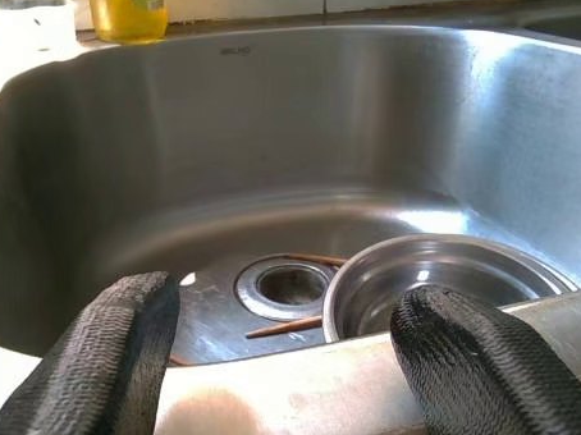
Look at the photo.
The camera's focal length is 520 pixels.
Input: Find the distance between the point at [360, 136] and the camera. Give it in meters.
Output: 0.568 m
Input: Say which is nearer to the lens: the point at [128, 122] or the point at [97, 389].
Output: the point at [97, 389]
Input: Estimate depth: the point at [373, 101]. Give it in meters.
Output: 0.552 m
Input: What is the distance between the camera and the point at [68, 105], in meters?
Output: 0.431 m
Input: depth of the point at [416, 433]
Give it in meters.
Output: 0.093 m
Input: Can you tell how far the point at [389, 73] is from the camera, in meters?
Output: 0.539 m
Input: How distant is the point at [97, 389] from the point at [389, 73], in meters?
Output: 0.521 m
